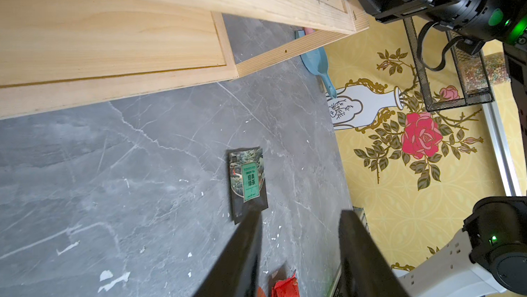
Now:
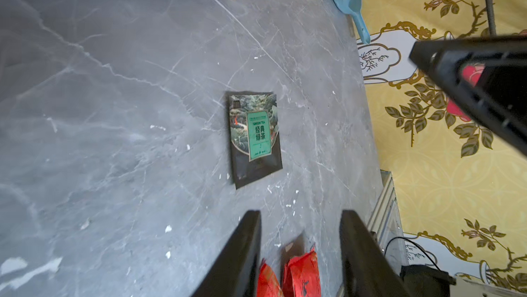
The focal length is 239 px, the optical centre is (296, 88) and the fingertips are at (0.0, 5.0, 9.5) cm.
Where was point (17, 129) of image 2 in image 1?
[110, 187]
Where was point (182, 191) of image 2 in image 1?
[198, 227]
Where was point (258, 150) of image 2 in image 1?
[250, 193]
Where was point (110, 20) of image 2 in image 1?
[157, 110]
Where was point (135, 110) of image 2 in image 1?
[170, 169]
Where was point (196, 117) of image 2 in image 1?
[207, 171]
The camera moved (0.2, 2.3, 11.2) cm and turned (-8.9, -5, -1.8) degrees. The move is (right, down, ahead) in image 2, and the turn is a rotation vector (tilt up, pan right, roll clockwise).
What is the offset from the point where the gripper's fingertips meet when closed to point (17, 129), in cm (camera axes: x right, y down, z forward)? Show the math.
Match in image 1: (110, 187)
Lens distortion: small
With the camera's turn undone = (110, 187) rotated by (8.9, 5, 1.8) degrees = (147, 137)
Parallax in x = 147 - 17 = 130 px
Pixels from centre = 147 - 296 = -149 px
Depth = (focal length * move right - pixels from centre * move ahead) / parallax = (239 * 0.2 - (-149) * 11.2) / 130 = (47.8 - (-1668.8)) / 130 = 1716.6 / 130 = 13.2 cm
Right of the camera: about -15.5 cm
Down from the camera: about 2.1 cm
From the fingertips = (right, down, depth) - fingertips = (-15.5, 2.1, 13.2) - (0.0, 5.0, 9.5) = (-15.5, -2.9, 3.7) cm
If I closed now, would that point be between the fingertips? no
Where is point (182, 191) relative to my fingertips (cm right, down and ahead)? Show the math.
Match in image 1: (198, 227)
Lens distortion: small
With the camera's turn undone = (198, 227) rotated by (8.9, 5, 1.8) degrees = (224, 175)
Parallax in x = 224 - 182 = 42 px
Pixels from centre = 224 - 296 = -72 px
Depth = (focal length * move right - pixels from centre * move ahead) / parallax = (239 * 0.2 - (-72) * 11.2) / 42 = (47.8 - (-806.4)) / 42 = 854.2 / 42 = 20.3 cm
Right of the camera: about -9.7 cm
Down from the camera: about 8.2 cm
From the fingertips = (right, down, depth) - fingertips = (-9.7, 8.2, 20.3) - (0.0, 5.0, 9.5) = (-9.7, 3.2, 10.8) cm
If I closed now, would that point be between the fingertips? no
